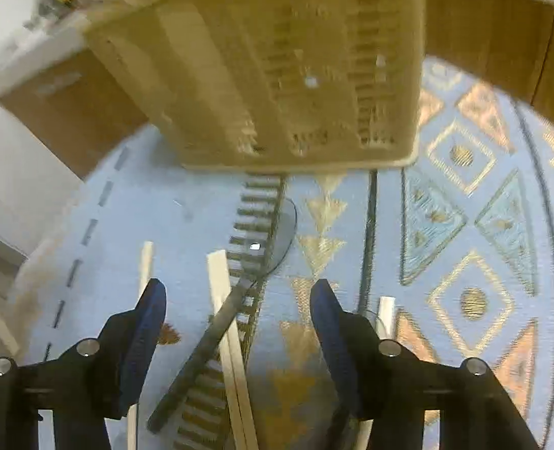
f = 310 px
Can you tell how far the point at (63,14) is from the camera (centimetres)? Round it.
Approx. 32 cm.
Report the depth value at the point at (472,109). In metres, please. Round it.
Approx. 0.20 m.
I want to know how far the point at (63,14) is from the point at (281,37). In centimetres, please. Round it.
Approx. 45 cm.
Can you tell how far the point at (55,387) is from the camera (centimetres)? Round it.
Approx. 5 cm.
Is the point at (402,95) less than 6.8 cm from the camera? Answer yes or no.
No.
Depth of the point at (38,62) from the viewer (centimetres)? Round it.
Approx. 35 cm.
